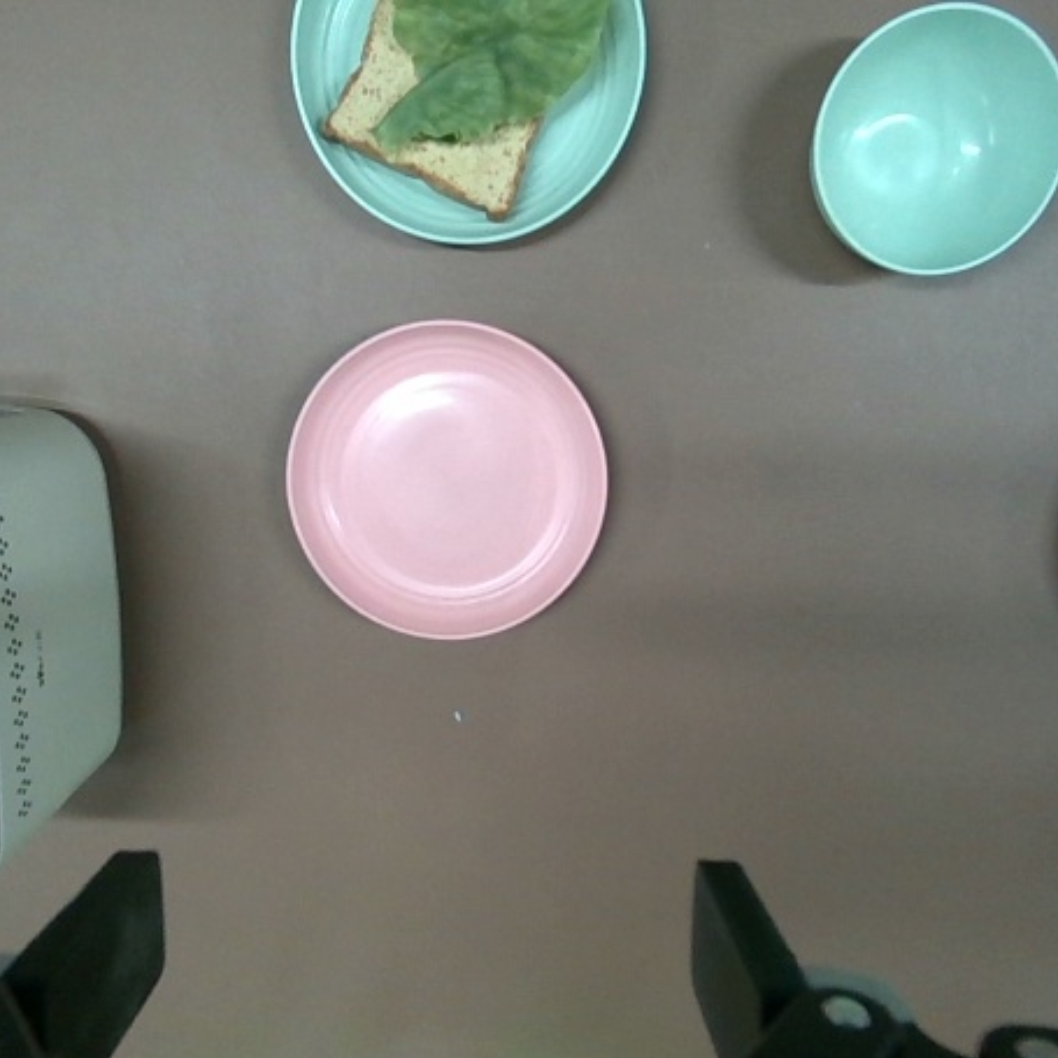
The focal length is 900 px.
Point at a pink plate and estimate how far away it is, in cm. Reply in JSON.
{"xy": [445, 454], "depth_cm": 57.0}
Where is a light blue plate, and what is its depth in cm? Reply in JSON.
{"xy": [584, 129], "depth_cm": 51.5}
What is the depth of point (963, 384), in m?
0.55
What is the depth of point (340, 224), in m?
0.54
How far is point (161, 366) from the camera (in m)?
0.56
